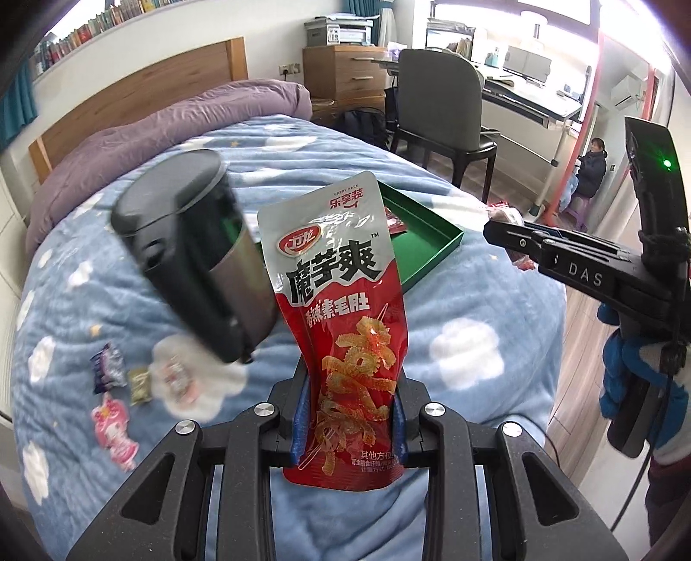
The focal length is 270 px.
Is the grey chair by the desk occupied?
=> No, the grey chair is empty.
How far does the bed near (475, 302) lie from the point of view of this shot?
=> 37.0 centimeters
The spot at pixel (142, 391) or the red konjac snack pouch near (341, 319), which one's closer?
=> the red konjac snack pouch near (341, 319)
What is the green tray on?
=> The green tray is on the bed.
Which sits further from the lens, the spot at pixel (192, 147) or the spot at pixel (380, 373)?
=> the spot at pixel (192, 147)
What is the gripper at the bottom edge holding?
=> A red and silver snack pouch
